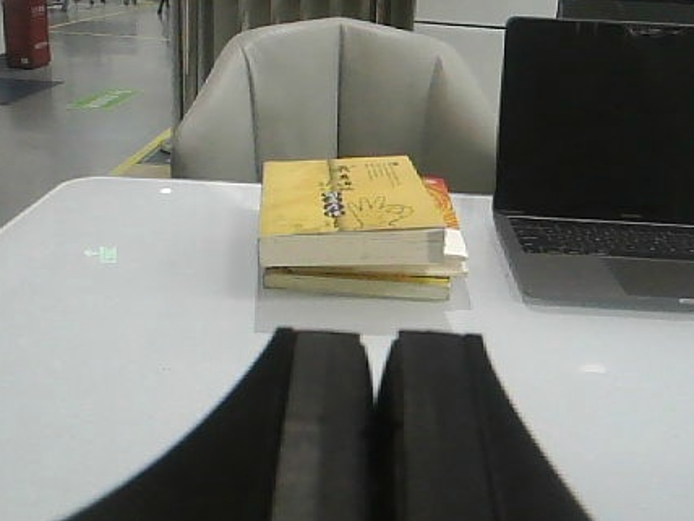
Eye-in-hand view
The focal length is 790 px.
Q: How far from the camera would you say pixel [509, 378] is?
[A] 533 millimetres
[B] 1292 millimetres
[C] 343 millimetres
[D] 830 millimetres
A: [A]
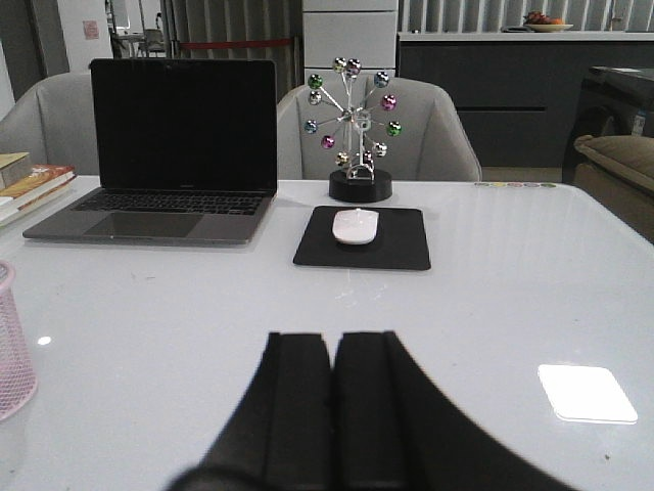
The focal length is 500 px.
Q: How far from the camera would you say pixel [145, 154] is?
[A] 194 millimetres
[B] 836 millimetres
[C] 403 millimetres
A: [B]
